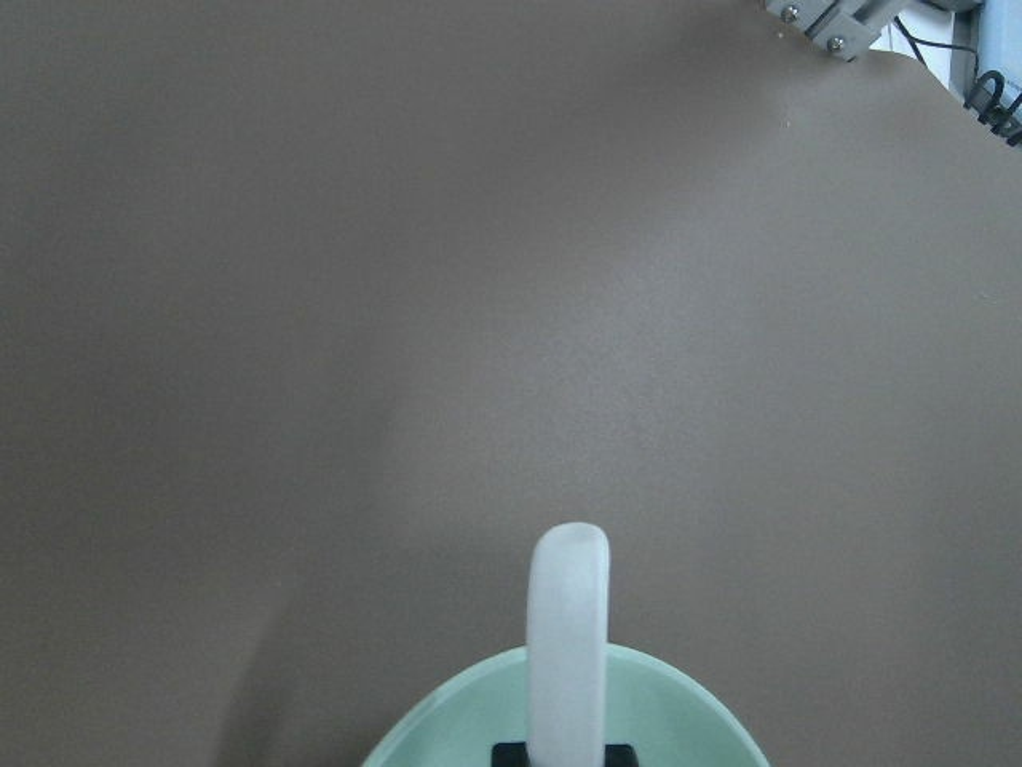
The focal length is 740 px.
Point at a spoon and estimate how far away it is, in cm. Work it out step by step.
Pixel: (572, 638)
Edges: (525, 643), (607, 646)
Size in the image = √((607 - 525)² + (646 - 643)²) = 82 px
Real size ≈ 1.8 cm
Depth = focal length × real size / size in the image = 740 × 1.8 / 82 = 16.2 cm
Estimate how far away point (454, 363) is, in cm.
27.4
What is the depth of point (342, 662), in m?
0.225
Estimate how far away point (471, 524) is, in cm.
25.5
